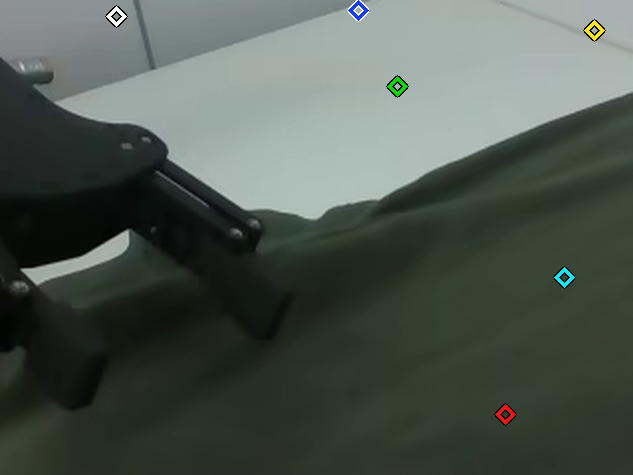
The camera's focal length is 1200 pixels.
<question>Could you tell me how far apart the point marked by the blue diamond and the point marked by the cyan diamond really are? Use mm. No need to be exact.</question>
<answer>385mm</answer>
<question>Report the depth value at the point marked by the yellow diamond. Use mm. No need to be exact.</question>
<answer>714mm</answer>
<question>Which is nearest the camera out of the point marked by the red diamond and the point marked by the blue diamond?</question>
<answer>The point marked by the red diamond</answer>
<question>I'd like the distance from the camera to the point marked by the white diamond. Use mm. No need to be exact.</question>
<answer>833mm</answer>
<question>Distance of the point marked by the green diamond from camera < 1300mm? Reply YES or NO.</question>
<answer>YES</answer>
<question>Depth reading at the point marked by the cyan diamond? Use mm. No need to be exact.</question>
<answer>492mm</answer>
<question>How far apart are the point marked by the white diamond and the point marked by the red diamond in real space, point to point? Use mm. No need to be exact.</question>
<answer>505mm</answer>
